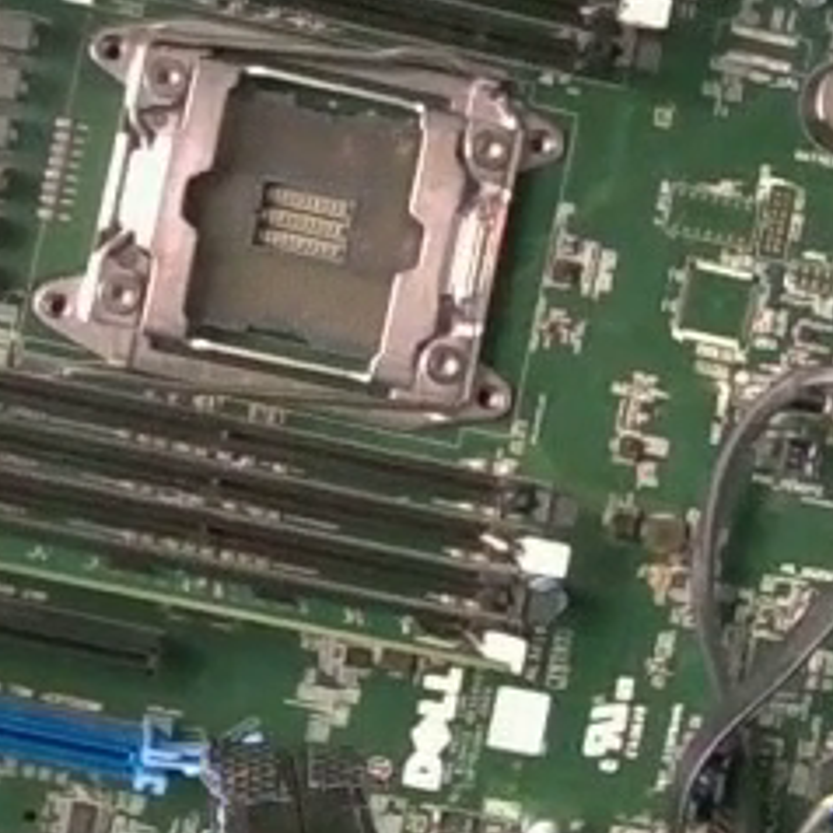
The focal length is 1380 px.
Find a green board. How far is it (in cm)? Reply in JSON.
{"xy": [698, 246], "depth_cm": 30.5}
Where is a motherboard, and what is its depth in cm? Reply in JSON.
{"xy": [201, 239], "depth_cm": 29.7}
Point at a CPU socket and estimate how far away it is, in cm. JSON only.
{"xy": [302, 222], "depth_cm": 29.9}
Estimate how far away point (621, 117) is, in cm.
30.5
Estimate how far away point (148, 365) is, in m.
0.298
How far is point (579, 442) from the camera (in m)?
0.303
